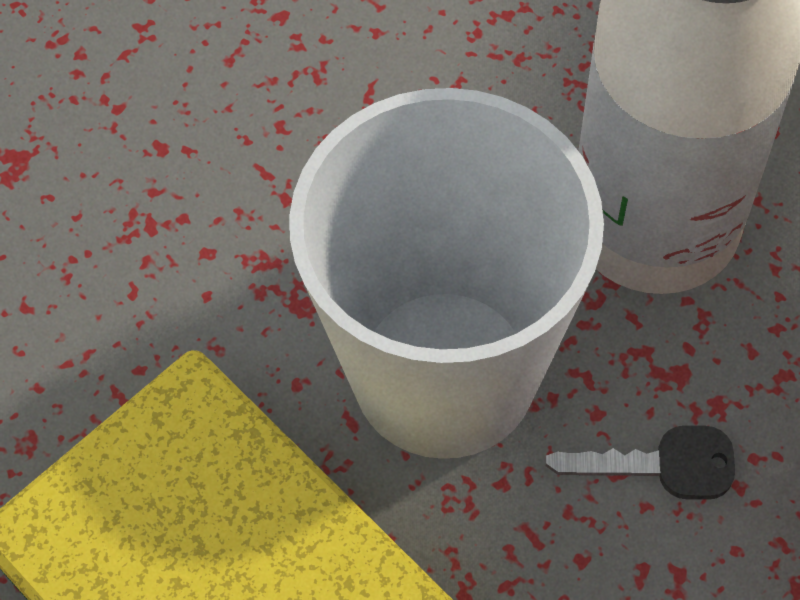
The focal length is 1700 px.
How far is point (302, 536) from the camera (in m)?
0.39
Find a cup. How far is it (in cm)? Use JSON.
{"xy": [446, 260], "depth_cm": 42.6}
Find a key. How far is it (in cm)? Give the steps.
Location: (670, 463)
Endpoints: (545, 462), (734, 462)
Size in the image = 734 - 545 = 189 px
True size ≈ 4.6 cm
Distance = focal length * true size / size in the image = 1700 * 4.6 / 189 = 41.4 cm
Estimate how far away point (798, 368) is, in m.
0.43
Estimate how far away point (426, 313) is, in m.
0.44
